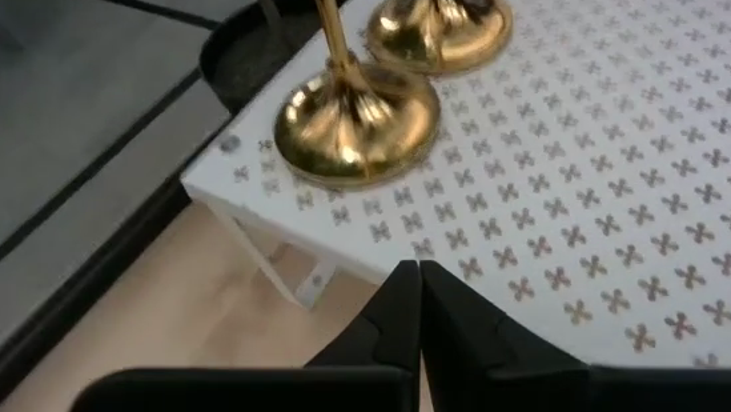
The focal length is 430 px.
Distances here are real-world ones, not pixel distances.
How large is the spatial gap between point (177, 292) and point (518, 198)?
26.7 centimetres

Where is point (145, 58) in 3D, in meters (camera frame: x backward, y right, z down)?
(-2.241, -1.125, -0.758)

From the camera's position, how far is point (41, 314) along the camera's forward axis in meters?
0.308

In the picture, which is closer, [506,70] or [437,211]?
[437,211]

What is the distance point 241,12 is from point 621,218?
0.297 metres

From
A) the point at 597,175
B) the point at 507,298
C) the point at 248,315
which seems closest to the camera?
the point at 507,298

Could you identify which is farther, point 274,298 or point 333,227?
point 274,298

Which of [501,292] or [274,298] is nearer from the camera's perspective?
[501,292]

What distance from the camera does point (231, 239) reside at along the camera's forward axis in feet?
1.125

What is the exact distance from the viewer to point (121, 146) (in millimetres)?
1870

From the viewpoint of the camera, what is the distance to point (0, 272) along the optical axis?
1.555 meters

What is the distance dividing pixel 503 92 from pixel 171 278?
0.902ft

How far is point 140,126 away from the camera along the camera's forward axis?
1923 millimetres

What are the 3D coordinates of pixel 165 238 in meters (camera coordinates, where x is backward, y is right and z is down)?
(-0.356, -0.162, 0.026)

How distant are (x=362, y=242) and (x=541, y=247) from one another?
0.060 metres

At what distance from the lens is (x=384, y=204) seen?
16.0 cm

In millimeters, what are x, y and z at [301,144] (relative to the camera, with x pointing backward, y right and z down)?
(-169, -25, -24)

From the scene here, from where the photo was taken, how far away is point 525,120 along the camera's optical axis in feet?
0.567

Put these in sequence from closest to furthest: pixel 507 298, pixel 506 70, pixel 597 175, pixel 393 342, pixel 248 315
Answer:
pixel 393 342
pixel 507 298
pixel 597 175
pixel 506 70
pixel 248 315

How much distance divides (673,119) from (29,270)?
1911mm

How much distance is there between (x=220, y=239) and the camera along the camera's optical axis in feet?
1.131

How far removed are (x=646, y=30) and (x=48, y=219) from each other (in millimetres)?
2002

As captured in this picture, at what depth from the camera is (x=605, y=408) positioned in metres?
0.035
